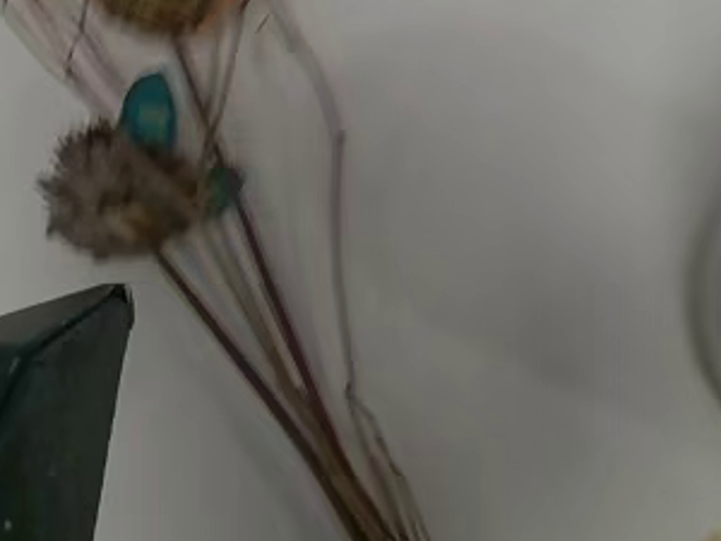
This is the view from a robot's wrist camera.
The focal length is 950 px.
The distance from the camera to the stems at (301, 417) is 6.9 in.
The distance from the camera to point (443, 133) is 8.1 in.
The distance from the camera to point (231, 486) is 6.6 in.
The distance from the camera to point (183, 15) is 8.0 in.
